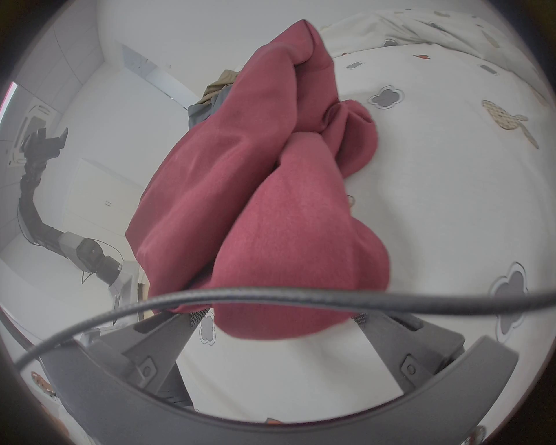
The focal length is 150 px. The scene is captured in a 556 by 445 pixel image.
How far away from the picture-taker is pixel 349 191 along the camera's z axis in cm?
11.8

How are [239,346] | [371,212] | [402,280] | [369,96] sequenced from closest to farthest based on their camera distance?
[402,280] < [371,212] < [239,346] < [369,96]

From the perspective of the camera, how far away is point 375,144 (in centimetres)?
11.1

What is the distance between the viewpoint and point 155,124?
6.313 feet

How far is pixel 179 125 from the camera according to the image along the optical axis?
88.38 inches

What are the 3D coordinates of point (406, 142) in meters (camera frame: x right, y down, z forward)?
(0.114, -0.071, 0.097)

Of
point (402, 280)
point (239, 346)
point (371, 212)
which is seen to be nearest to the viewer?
point (402, 280)

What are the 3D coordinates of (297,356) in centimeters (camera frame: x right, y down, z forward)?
(1.5, 9.9, 8.8)

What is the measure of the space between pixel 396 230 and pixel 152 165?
329.7cm

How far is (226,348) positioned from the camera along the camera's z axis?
0.129 meters

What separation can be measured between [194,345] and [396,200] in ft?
0.960

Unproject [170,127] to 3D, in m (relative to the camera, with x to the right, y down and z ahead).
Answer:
(-2.009, -1.781, 2.136)

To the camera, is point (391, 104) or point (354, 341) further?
point (391, 104)

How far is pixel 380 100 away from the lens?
0.129 meters

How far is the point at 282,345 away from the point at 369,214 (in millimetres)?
121

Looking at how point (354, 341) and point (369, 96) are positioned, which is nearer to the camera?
point (354, 341)

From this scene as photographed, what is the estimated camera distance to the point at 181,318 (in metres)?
0.063

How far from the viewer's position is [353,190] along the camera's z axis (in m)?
0.117

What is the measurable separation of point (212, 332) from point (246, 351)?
6.4 centimetres

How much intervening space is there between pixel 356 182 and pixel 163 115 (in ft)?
11.293

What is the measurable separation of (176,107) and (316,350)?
3.596 m

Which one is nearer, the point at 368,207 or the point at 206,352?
the point at 368,207

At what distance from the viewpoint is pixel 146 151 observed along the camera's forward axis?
1980 millimetres
